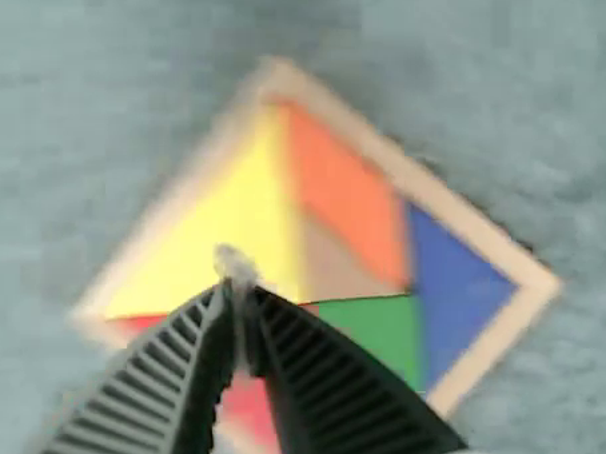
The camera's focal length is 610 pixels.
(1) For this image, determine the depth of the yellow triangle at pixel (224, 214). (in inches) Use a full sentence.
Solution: The yellow triangle at pixel (224, 214) lies at roughly 7.3 inches from the camera.
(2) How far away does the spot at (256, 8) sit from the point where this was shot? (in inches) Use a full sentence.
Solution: From where the picture was taken, the spot at (256, 8) is about 6.9 inches away.
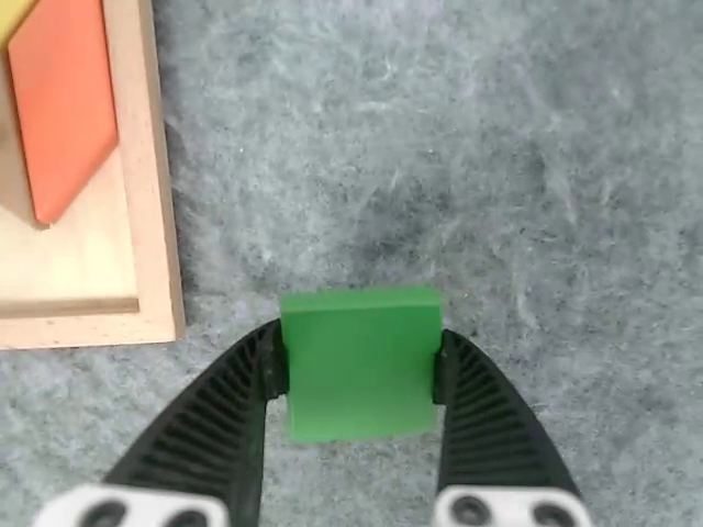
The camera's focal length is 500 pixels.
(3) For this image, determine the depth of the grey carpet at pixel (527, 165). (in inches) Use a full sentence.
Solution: The grey carpet at pixel (527, 165) lies at roughly 6.0 inches from the camera.
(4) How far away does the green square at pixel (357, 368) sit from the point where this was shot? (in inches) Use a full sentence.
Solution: From where the picture was taken, the green square at pixel (357, 368) is about 5.0 inches away.
